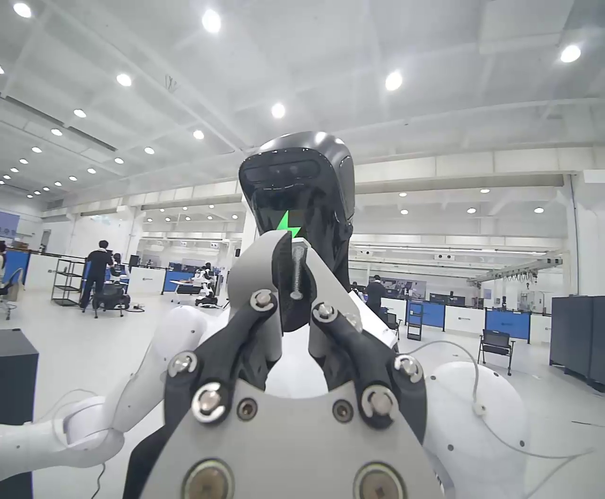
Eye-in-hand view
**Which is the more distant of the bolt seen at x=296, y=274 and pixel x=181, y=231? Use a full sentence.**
Of the bolt seen at x=296, y=274 and pixel x=181, y=231, the one sitting further away is pixel x=181, y=231.

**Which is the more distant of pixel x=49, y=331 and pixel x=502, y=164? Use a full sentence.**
Of pixel x=49, y=331 and pixel x=502, y=164, the one sitting further away is pixel x=502, y=164.

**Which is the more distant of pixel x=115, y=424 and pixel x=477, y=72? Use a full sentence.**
Of pixel x=115, y=424 and pixel x=477, y=72, the one sitting further away is pixel x=477, y=72.

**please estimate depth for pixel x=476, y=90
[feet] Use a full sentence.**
The estimated depth of pixel x=476, y=90 from the camera is 11.7 ft.

